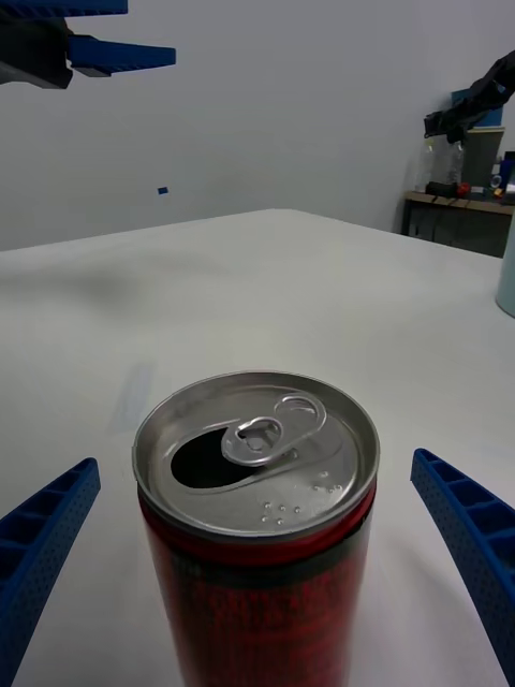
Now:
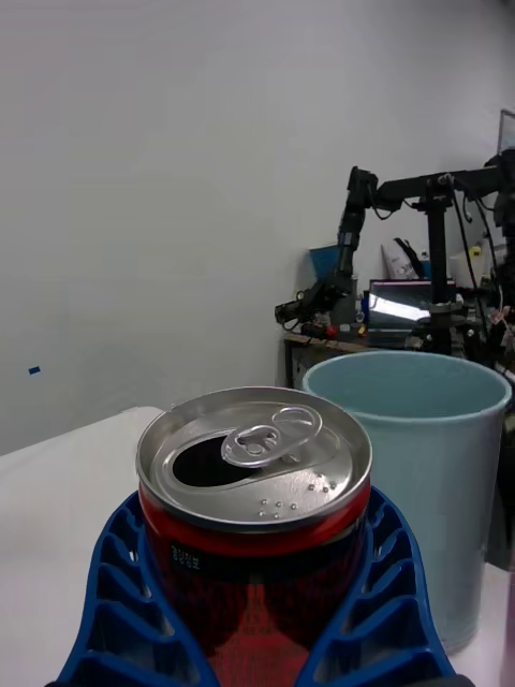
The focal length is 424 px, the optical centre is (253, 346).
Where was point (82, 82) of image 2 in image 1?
out of view
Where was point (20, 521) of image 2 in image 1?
[185, 256]
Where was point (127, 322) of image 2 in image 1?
[250, 152]
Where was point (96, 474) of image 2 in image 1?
[245, 238]
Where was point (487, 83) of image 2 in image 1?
out of view
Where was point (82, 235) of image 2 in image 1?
[214, 45]
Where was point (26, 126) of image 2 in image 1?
out of view
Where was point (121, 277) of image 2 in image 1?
[249, 100]
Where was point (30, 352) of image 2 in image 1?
[160, 170]
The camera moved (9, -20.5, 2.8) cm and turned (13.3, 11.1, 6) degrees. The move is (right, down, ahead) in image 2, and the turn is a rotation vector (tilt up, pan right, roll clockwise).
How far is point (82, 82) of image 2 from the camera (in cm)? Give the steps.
Match in image 1: out of view, so can't triangulate
Estimated depth ≈ 121.7 cm
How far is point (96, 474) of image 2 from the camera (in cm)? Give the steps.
Match in image 1: (245, 238)
Lens distortion: small
Without the rotation = (245, 238) rotated by (-13.3, -11.1, -6) degrees = (157, 343)
Parallax in y = 343 - 474 = -131 px
Pixels from centre = 343 - 346 = -3 px
Depth = (focal length · move down - pixels from centre · move ahead) / parallax = (424 · (-20.5) - (-3) · 2.8) / (-131) = (-8692 - (-8.4)) / (-131) = -8683.6 / (-131) = 66.3 cm
